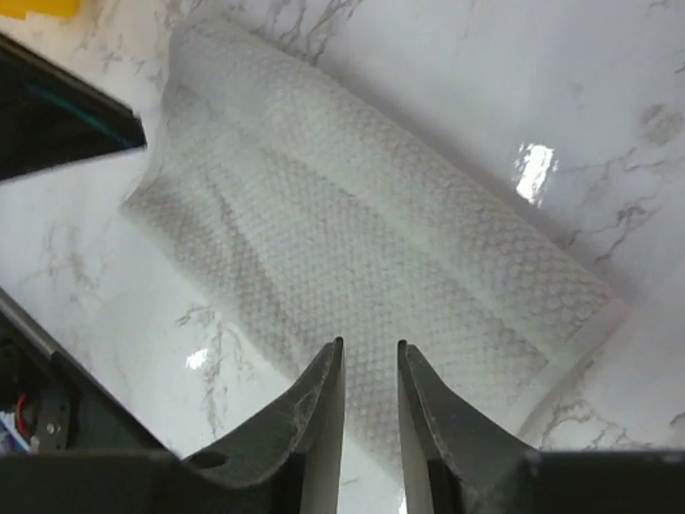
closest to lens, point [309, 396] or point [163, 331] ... point [309, 396]
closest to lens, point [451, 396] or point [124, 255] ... point [451, 396]
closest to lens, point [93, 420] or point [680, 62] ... point [680, 62]
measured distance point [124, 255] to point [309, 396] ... 31 centimeters
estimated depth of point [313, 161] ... 24 centimeters
